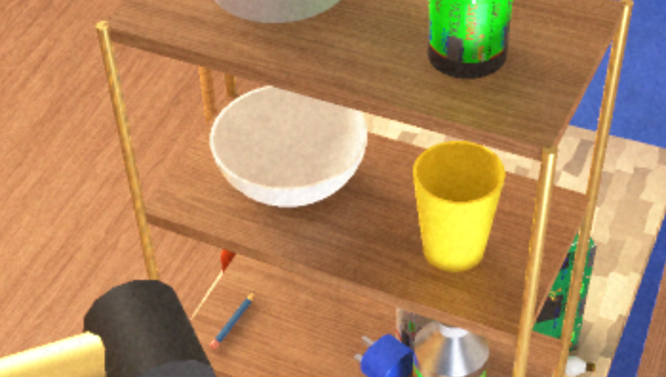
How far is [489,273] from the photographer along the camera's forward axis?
1076 millimetres

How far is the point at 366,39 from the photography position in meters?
0.97

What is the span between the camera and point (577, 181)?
5.785 feet

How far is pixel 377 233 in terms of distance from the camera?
1112 millimetres

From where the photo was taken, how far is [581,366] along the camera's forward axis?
1513 mm
